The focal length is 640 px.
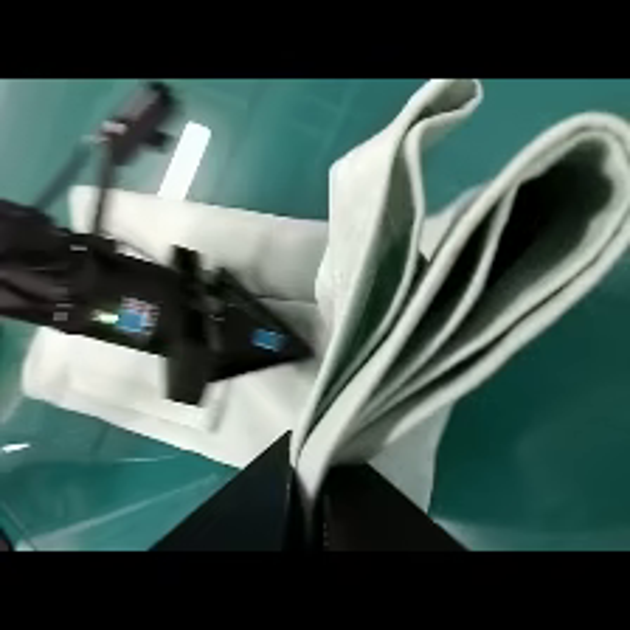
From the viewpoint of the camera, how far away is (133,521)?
1.597 ft

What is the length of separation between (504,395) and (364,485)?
0.262m

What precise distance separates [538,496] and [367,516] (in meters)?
0.270

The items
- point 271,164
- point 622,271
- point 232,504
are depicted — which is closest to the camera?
point 232,504

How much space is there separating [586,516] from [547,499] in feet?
0.066

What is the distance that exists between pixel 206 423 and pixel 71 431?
0.145 m

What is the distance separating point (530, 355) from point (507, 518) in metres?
0.091

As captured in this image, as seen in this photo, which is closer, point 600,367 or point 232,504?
point 232,504

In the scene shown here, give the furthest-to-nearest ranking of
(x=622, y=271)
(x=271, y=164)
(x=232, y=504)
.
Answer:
(x=271, y=164) → (x=622, y=271) → (x=232, y=504)

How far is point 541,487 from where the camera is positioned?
34.9 centimetres

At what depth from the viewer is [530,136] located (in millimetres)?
366

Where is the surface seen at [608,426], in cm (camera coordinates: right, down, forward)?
(17.2, 3.9, 33.2)

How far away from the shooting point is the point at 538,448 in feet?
1.154

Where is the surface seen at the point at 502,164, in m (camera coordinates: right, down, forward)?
(0.132, -0.107, 0.373)

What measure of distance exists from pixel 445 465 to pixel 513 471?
0.038 metres

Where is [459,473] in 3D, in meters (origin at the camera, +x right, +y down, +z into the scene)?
(0.108, 0.072, 0.375)

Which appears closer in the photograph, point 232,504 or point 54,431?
point 232,504

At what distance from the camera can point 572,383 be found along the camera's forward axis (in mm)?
345

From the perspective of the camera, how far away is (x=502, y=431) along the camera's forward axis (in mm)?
364

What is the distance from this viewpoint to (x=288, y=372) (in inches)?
16.47

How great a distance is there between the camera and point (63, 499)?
532mm

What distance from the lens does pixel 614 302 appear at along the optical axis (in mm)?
336

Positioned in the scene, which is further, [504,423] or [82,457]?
[82,457]
